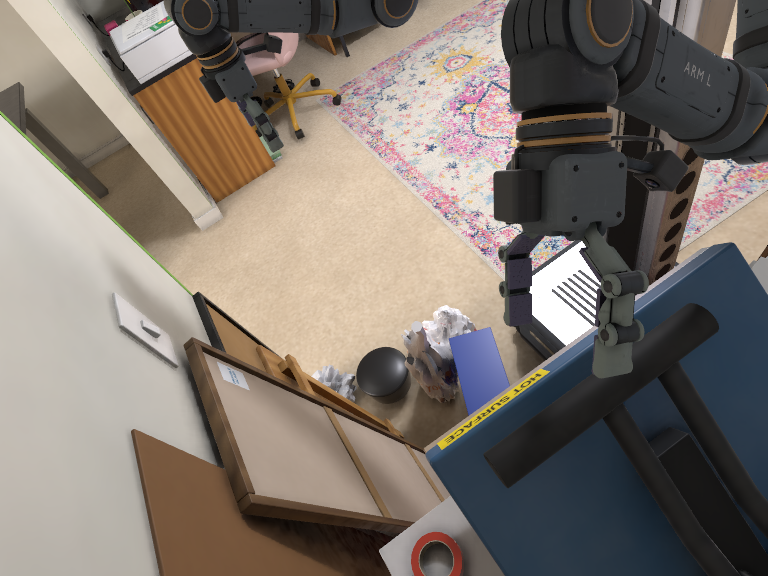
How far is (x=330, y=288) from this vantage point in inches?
85.40

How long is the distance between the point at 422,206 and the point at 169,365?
1.77m

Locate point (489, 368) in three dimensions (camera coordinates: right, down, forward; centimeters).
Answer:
(29.9, 22.8, 136.2)

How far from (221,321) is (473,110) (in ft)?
6.75

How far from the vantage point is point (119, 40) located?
224.7 centimetres

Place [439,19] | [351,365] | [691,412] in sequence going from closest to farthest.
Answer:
[691,412], [351,365], [439,19]

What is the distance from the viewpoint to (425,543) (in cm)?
75.5

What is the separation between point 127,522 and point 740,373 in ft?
1.92

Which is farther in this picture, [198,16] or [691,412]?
[198,16]

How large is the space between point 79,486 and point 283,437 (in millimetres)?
408

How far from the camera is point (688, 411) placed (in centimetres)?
40.2

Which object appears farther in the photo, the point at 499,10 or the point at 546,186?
the point at 499,10

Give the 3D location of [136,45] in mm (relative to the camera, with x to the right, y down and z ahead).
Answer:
(-1115, -1092, 2168)

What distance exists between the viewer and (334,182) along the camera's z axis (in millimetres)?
2613

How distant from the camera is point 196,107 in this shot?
245.2 cm

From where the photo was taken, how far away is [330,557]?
2.344ft

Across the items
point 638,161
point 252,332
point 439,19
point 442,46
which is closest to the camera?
point 638,161

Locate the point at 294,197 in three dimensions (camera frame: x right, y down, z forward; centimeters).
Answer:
(-49.1, -49.6, 264.0)

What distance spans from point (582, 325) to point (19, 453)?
1.40 meters

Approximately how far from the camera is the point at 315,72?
341.8 cm

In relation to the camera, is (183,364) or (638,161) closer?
(638,161)

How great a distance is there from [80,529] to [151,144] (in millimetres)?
2332

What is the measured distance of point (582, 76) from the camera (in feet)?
0.98
